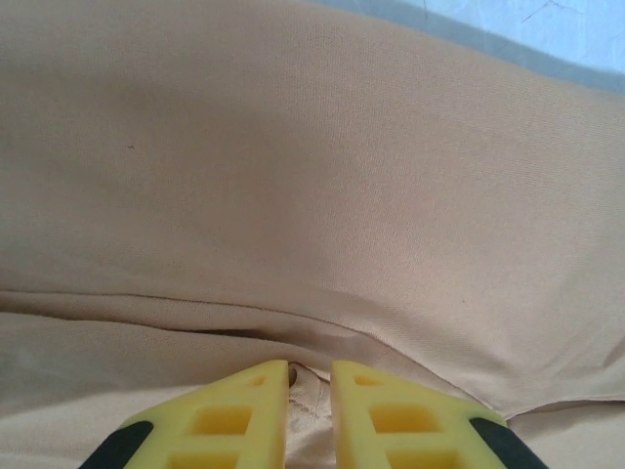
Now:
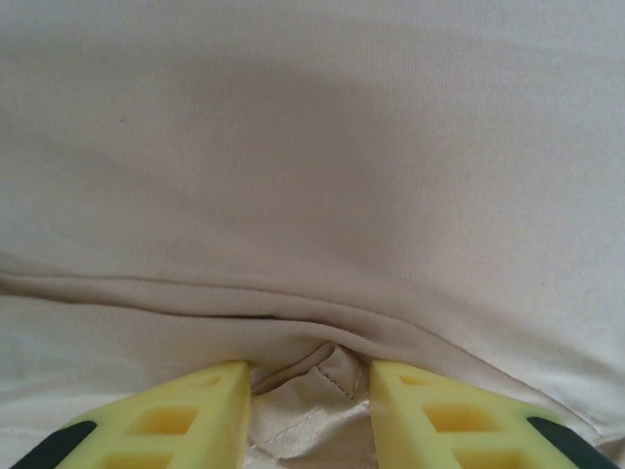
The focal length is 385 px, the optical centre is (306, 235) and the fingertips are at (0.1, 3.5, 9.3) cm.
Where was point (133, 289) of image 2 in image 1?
[133, 306]
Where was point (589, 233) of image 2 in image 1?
[496, 262]
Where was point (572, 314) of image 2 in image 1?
[483, 324]
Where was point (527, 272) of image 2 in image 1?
[453, 292]
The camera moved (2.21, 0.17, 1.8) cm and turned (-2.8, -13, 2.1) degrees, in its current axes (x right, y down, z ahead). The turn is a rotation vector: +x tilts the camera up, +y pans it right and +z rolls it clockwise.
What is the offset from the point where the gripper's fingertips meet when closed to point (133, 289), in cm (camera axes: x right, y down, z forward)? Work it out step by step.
Same point in image 1: (133, 306)
Lens distortion: small
Corrected for the turn = (133, 306) rotated by (2.8, 13, -2.1) degrees = (233, 287)
Disparity in x = 233 − 133 = 100 px
Pixels from centre = 233 − 306 = -73 px
Depth = (focal length × move right − pixels from centre × move ahead) ÷ disparity = (385 × 2.21 − (-73) × 1.8) ÷ 100 = (850.85 − (-131.4)) ÷ 100 = 982.25 ÷ 100 = 9.8 cm
Right of the camera = (x − centre x) × depth ÷ focal length = (133 − 306) × 9.8 ÷ 385 = -4.4 cm
Down from the camera = (y − centre y) × depth ÷ focal length = (289 − 235) × 9.8 ÷ 385 = 1.4 cm
From the fingertips = (right, down, depth) − fingertips = (-4.4, 1.4, 9.8) − (0.1, 3.5, 9.3) = (-4.5, -2.1, 0.5) cm
Between the fingers? maybe
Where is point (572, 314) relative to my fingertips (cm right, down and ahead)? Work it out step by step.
Same point in image 1: (483, 324)
Lens distortion: small
Corrected for the turn = (483, 324) rotated by (2.8, 13, -2.1) degrees = (604, 307)
Disparity in x = 604 − 572 = 32 px
Pixels from centre = 604 − 306 = 298 px
Depth = (focal length × move right − pixels from centre × move ahead) ÷ disparity = (385 × 2.21 − 298 × 1.8) ÷ 32 = (850.85 − 536.4) ÷ 32 = 314.45 ÷ 32 = 9.8 cm
Right of the camera = (x − centre x) × depth ÷ focal length = (572 − 306) × 9.8 ÷ 385 = 6.8 cm
Down from the camera = (y − centre y) × depth ÷ focal length = (314 − 235) × 9.8 ÷ 385 = 2.0 cm
From the fingertips = (right, down, depth) − fingertips = (6.8, 2.0, 9.8) − (0.1, 3.5, 9.3) = (6.7, -1.5, 0.5) cm
Between the fingers? no
